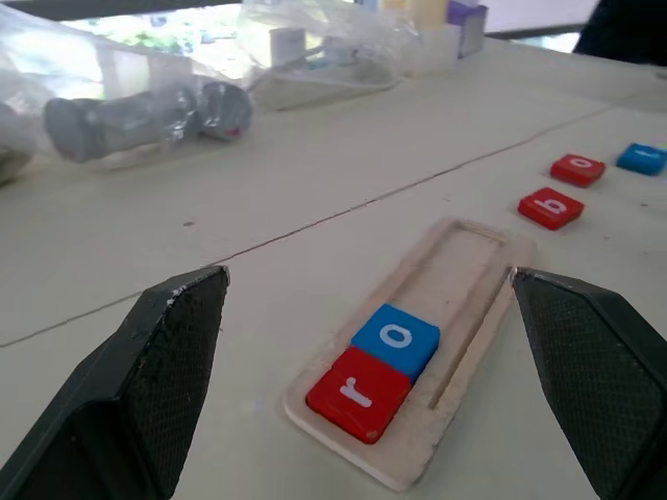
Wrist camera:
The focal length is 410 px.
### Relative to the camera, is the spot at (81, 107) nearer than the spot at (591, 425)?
No

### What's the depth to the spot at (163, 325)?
About 6.8 centimetres from the camera.

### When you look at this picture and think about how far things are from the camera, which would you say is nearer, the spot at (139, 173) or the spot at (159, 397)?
It looks like the spot at (159, 397) is nearer.

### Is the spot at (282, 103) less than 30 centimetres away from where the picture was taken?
No

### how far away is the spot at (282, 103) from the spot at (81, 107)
Close to 18.3 centimetres.

